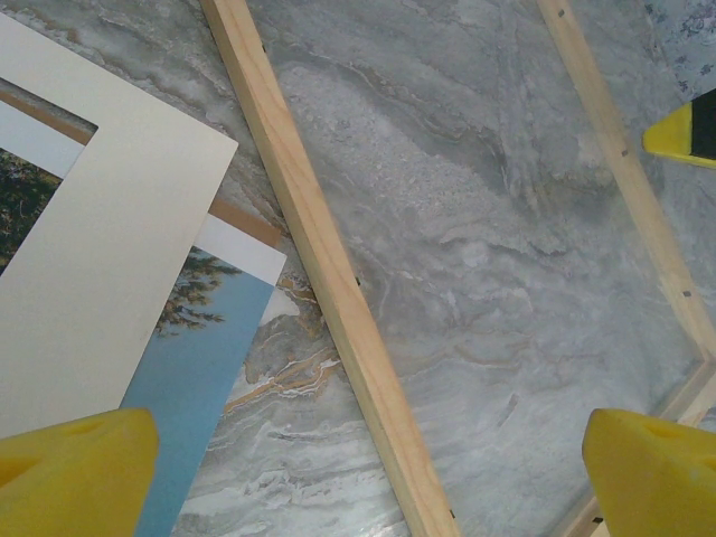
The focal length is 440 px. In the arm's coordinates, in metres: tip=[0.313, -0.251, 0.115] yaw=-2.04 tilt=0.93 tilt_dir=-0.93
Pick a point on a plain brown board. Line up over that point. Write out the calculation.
Plain brown board: pixel (243, 219)
Going straight down, the gripper lands at: (241, 432)
Gap right in the image ≈ -0.009 m
Gap up in the image ≈ 0.088 m
Image right, in the arm's axes = (cos(yaw), sin(yaw)) = (cos(-2.04), sin(-2.04)) = (-0.452, -0.892)
Image up, in the arm's axes = (-sin(yaw), cos(yaw)) = (0.892, -0.452)
Move = gap right * image right + gap up * image up = -0.009 * (-0.452, -0.892) + 0.088 * (0.892, -0.452) = (0.083, -0.032) m
Target = tip + move = (0.313, -0.251) + (0.083, -0.032) = (0.396, -0.283) m
Length of the move = sqrt(0.083^2 + (-0.032)^2) = 0.089 m
Lined up before the move (within 0.02 m)? 0.089 >= 0.02, so no
